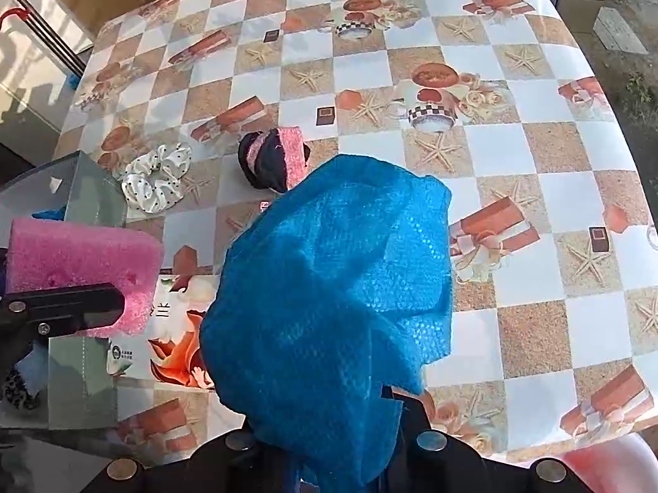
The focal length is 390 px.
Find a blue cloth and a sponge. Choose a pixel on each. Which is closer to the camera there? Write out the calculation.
Blue cloth: pixel (331, 306), depth ≈ 8.1 cm
Sponge: pixel (48, 254), depth ≈ 12.1 cm
Depths: 8.1 < 12.1
Closer to the camera: blue cloth
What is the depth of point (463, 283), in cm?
32.9
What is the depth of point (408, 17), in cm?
43.0
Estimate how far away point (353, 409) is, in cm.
7.5
